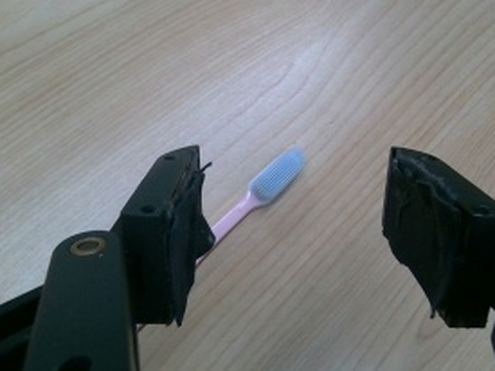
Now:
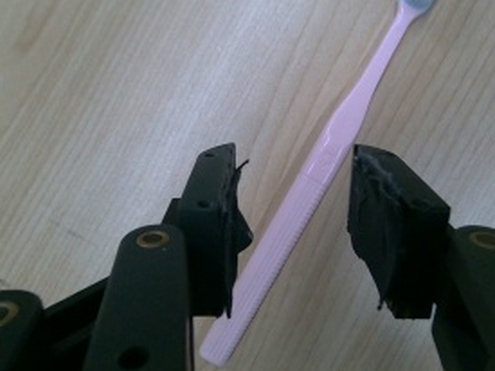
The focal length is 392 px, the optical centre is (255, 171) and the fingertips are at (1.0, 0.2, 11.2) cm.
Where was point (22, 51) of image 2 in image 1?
out of view
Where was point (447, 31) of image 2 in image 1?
[281, 226]
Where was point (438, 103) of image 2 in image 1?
[257, 286]
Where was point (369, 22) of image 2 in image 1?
[220, 196]
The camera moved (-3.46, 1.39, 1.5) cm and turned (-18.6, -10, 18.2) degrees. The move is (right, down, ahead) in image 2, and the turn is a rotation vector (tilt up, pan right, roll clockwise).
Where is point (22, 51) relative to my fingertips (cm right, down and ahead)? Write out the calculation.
Match in image 1: out of view, so can't triangulate
Estimated depth ~ 15.8 cm
Right of the camera = (x - centre x) * depth / focal length = (22 - 255) * 15.8 / 392 = -9.4 cm
Down from the camera = (y - centre y) * depth / focal length = (51 - 171) * 15.8 / 392 = -4.8 cm
From the fingertips = (right, down, depth) - fingertips = (-9.4, -4.8, 15.8) - (1.0, 0.2, 11.2) = (-10.4, -5.0, 4.6) cm
Between the fingers? no
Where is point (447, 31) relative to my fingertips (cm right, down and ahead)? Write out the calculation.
Match in image 1: (281, 226)
Lens distortion: small
Without the rotation = (281, 226) rotated by (18.6, 10, -18.2) degrees = (347, 76)
Disparity in x = 347 - 447 = -100 px
Pixels from centre = 347 - 255 = 92 px
Depth = (focal length * move right - pixels from centre * move ahead) / disparity = (392 * (-3.46) - 92 * 1.5) / (-100) = (-1356.32 - 138) / (-100) = -1494.32 / (-100) = 14.9 cm
Right of the camera = (x - centre x) * depth / focal length = (447 - 255) * 14.9 / 392 = 7.3 cm
Down from the camera = (y - centre y) * depth / focal length = (31 - 171) * 14.9 / 392 = -5.3 cm
From the fingertips = (right, down, depth) - fingertips = (7.3, -5.3, 14.9) - (1.0, 0.2, 11.2) = (6.3, -5.5, 3.7) cm
Between the fingers? no
